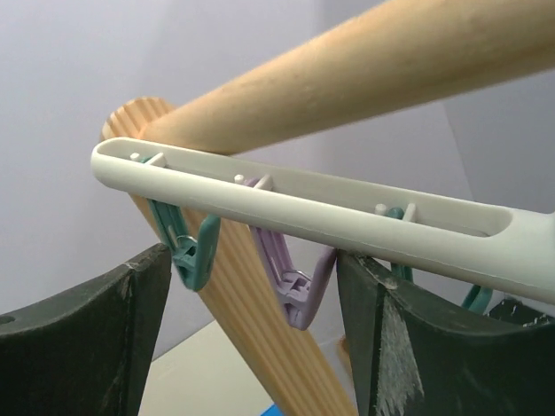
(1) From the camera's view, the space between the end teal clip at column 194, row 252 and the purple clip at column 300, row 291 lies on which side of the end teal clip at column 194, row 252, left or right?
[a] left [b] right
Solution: b
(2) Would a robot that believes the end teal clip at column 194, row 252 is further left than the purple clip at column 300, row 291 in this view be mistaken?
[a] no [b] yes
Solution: a
